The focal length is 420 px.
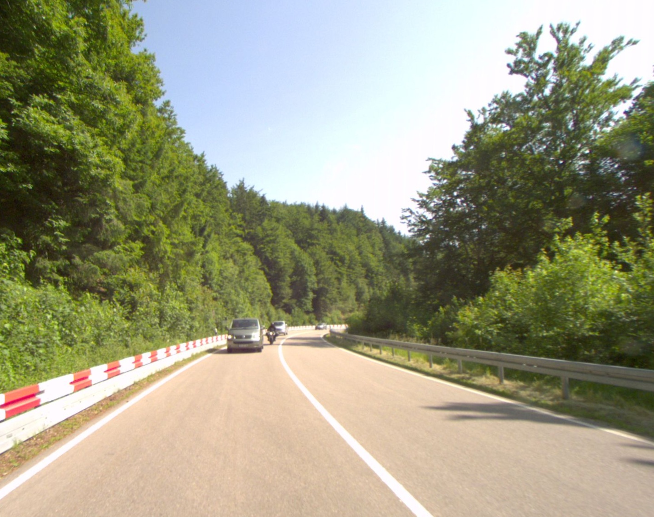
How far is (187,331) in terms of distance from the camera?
23007 mm

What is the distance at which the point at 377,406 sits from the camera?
8392mm

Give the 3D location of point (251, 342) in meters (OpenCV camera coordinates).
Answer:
(-4.29, 4.62, 22.65)

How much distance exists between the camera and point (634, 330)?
11.6 meters

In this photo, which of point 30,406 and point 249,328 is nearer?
point 30,406

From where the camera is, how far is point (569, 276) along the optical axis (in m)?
14.3

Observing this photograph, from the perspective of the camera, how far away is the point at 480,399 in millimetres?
9714

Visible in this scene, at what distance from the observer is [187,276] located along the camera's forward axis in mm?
32144

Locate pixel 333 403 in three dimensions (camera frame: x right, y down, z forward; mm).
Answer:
(88, 2991, 8598)

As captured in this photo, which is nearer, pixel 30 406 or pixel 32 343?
pixel 30 406

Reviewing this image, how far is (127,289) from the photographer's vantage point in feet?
64.9

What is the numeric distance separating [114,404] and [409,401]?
6223mm

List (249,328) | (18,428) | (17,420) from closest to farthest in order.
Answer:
(17,420) < (18,428) < (249,328)

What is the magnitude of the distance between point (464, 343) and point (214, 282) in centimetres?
3740

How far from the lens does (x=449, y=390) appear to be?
10688 mm

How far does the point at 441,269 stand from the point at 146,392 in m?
32.8

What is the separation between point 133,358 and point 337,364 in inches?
316

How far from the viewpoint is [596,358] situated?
40.3 feet

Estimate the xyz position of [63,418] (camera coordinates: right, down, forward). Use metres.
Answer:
(-4.29, 2.56, 5.75)

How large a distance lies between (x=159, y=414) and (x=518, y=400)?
7.28 m

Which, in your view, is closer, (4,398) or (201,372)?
(4,398)

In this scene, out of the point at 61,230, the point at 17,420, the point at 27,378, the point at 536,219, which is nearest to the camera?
the point at 17,420

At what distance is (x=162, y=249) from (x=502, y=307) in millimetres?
19546
